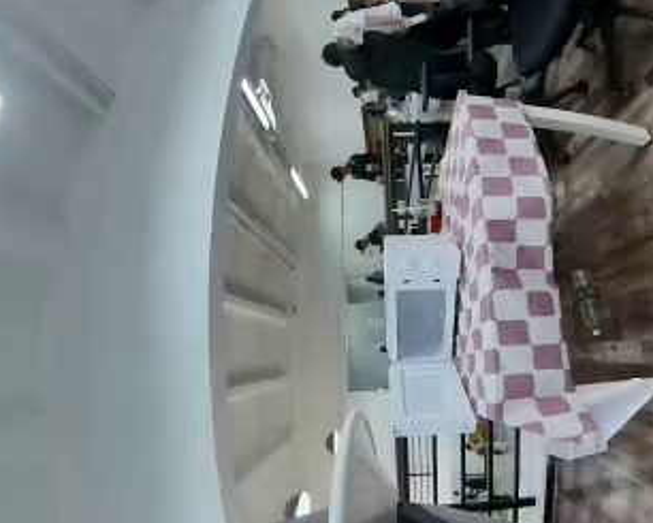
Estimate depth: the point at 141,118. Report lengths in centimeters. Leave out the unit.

269.1

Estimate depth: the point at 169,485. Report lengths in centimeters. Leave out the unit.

181.7

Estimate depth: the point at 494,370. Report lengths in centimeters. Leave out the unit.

67.9

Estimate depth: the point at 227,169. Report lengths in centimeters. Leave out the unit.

248.2

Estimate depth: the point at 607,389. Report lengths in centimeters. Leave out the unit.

59.7

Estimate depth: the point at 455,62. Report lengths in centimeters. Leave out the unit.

151.7

